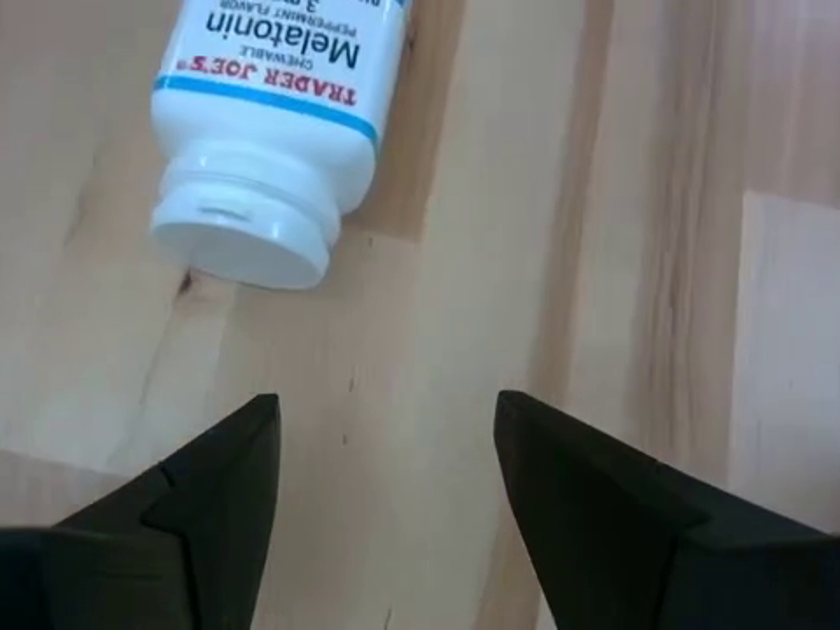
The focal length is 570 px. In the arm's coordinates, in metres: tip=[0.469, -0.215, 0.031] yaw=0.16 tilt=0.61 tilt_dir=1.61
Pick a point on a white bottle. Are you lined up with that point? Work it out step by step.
White bottle: pixel (279, 76)
Where the gripper would land if lowered vertically: (368, 430)
Error right in the picture ~ -0.023 m
Error up in the picture ~ 0.066 m
Picture right, in the arm's axes = (cos(yaw), sin(yaw)) = (cos(0.16), sin(0.16)) = (0.987, 0.159)
Picture up, in the arm's axes = (-sin(yaw), cos(yaw)) = (-0.159, 0.987)
Move = error right * picture right + error up * picture up = -0.023 * (0.987, 0.159) + 0.066 * (-0.159, 0.987) = (-0.033, 0.061) m
Goal = tip + move = (0.469, -0.215) + (-0.033, 0.061) = (0.436, -0.154) m
Distance to move = sqrt((-0.033)**2 + 0.061**2) = 0.069 m
Lined up (within 0.02 m)? 0.069 >= 0.02, so no
